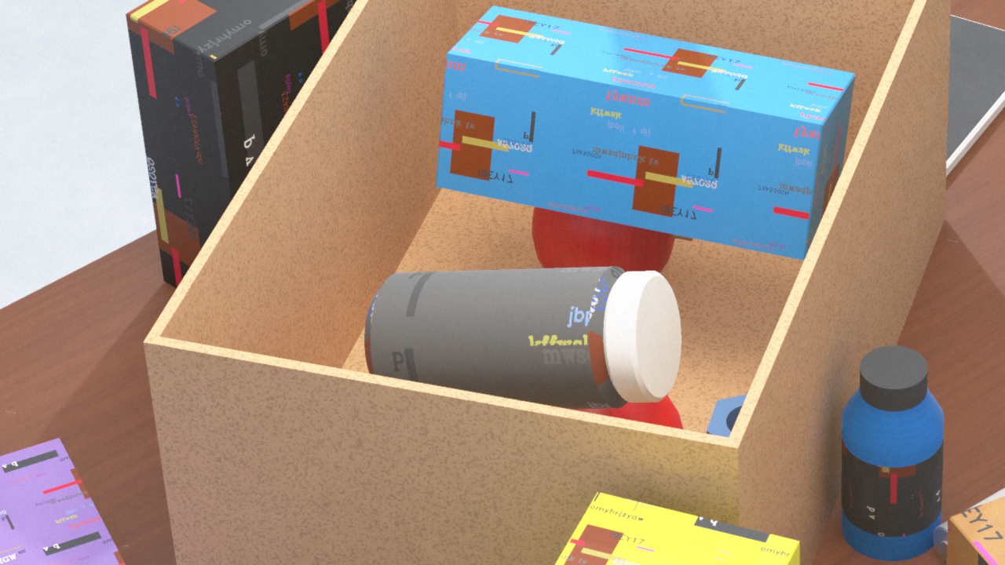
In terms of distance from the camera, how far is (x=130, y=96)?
303.6cm

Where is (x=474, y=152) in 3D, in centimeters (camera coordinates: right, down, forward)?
(-1.3, -6.1, 172.6)

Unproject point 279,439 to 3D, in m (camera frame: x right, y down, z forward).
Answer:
(-0.095, 0.067, 1.562)

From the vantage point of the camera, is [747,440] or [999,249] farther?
[999,249]

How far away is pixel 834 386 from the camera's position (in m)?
1.653

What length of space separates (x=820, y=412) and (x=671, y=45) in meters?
0.214

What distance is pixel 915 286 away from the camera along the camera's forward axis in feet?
5.949

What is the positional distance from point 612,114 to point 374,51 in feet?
0.438

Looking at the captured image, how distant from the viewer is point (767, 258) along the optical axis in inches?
72.45

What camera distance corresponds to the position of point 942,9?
176.1cm

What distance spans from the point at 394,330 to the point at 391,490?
8.9 centimetres

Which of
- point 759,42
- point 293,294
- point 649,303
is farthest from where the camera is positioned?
point 759,42

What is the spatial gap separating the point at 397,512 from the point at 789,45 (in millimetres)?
382

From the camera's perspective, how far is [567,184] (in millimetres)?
1718

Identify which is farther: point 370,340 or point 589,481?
point 370,340

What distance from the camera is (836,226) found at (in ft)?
5.247

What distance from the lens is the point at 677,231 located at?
5.612 ft
